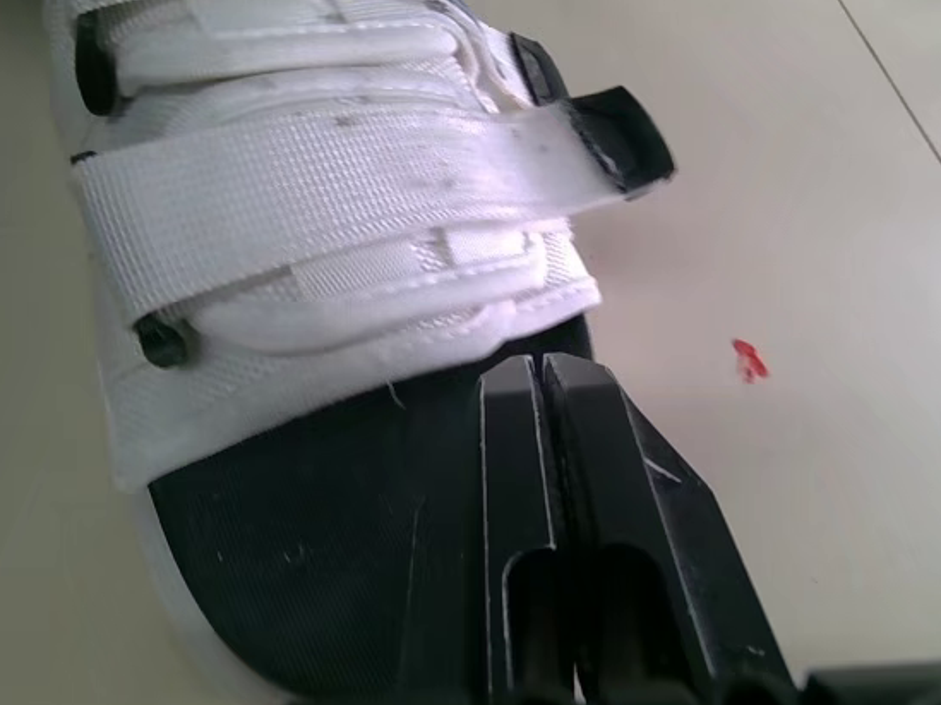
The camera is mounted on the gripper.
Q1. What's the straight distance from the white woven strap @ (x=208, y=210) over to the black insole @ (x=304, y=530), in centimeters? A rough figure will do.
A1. 5

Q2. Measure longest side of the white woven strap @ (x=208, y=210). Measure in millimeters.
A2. 90

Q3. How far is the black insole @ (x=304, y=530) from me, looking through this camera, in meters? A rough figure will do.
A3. 0.10

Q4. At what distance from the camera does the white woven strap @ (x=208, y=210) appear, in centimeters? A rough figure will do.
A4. 10

